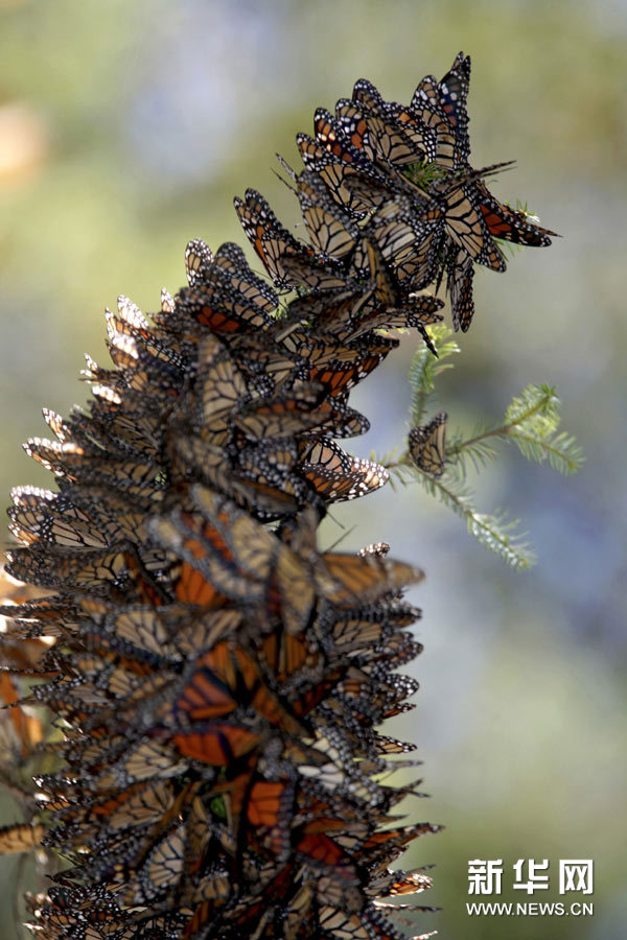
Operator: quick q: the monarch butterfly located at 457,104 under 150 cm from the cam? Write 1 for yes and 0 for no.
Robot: 1
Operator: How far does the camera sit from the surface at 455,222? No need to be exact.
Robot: roughly 59 cm
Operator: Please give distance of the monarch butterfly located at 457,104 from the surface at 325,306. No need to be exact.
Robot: roughly 11 cm
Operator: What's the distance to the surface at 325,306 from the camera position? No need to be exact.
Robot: roughly 57 cm
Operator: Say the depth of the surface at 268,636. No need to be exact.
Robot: roughly 51 cm
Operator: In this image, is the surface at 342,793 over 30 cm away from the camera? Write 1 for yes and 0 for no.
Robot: 1
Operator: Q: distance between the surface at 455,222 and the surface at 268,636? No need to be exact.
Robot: roughly 21 cm
